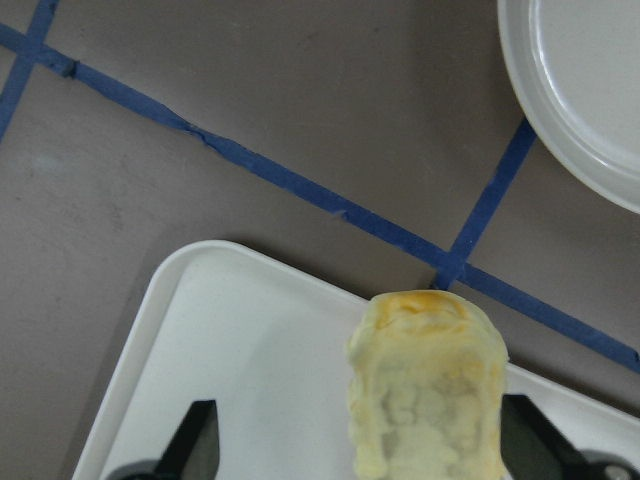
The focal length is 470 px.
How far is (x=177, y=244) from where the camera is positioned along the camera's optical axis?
0.783 ft

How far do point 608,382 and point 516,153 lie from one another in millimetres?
126

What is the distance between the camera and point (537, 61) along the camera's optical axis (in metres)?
0.21

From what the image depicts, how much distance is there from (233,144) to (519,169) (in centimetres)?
14.1

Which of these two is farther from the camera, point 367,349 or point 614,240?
point 614,240

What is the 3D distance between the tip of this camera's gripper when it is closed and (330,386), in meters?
0.08

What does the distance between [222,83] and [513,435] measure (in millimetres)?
194

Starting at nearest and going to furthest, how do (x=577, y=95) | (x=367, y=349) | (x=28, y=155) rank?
(x=367, y=349)
(x=577, y=95)
(x=28, y=155)

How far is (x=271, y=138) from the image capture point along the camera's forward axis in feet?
0.76

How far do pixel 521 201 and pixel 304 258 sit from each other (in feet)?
0.36

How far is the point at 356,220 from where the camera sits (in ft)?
0.77

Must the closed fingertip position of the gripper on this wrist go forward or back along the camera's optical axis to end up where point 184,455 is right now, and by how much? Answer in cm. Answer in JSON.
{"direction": "back", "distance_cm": 4.8}

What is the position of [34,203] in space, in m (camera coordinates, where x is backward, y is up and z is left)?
(-0.239, 0.019, 0.148)

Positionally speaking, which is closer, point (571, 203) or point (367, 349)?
point (367, 349)

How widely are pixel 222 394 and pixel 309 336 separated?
5.6cm

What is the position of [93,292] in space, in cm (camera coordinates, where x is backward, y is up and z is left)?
(-24.3, -2.7, 12.0)

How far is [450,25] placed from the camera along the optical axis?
8.73 inches

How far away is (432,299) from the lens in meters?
0.20

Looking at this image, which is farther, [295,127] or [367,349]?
[295,127]

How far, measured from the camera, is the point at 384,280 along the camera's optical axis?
236 mm

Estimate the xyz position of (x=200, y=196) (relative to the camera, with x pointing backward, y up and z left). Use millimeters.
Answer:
(-235, 22, 61)

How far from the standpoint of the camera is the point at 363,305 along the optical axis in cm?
23.1

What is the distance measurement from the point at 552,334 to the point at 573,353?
1.5cm

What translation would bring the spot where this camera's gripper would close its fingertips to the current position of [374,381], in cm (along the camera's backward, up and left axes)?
(-3.2, -0.1, -1.0)

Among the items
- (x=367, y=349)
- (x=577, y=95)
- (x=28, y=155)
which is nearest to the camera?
(x=367, y=349)

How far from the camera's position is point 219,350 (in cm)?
24.2

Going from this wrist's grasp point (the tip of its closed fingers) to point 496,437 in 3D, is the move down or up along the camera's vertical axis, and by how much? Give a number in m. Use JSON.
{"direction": "down", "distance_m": 0.024}
